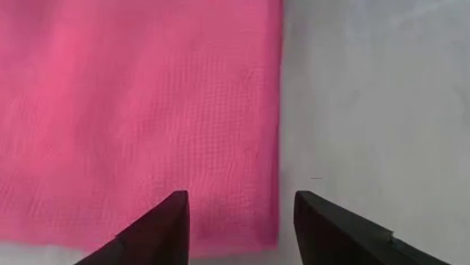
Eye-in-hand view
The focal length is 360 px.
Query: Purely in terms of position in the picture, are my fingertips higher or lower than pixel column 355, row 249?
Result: The fingertips are higher in the picture.
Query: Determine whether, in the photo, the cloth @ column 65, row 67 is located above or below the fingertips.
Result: In the photo, the cloth @ column 65, row 67 is above the fingertips.
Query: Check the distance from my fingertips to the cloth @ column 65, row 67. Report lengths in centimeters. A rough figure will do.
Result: Estimated at 9 cm.
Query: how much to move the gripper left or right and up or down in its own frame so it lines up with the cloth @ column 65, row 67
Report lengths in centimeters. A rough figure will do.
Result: Move the gripper 7 cm to the left and 4 cm up.
